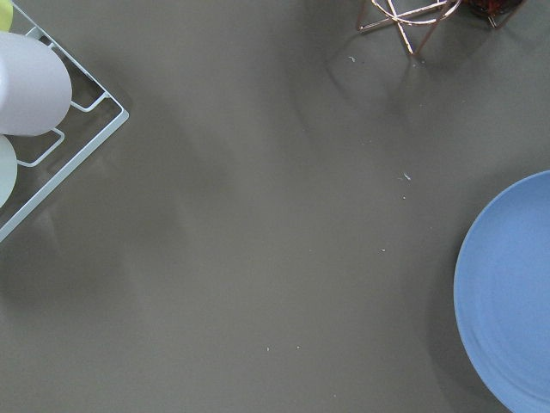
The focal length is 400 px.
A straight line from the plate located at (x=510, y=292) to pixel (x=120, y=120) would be 39.4 centimetres long.
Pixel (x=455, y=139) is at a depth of 38.0 centimetres.
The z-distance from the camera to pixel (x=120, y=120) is 38.4 centimetres.
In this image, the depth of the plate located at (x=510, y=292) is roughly 35.6 centimetres.
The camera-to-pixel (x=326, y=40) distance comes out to 39.6 centimetres.
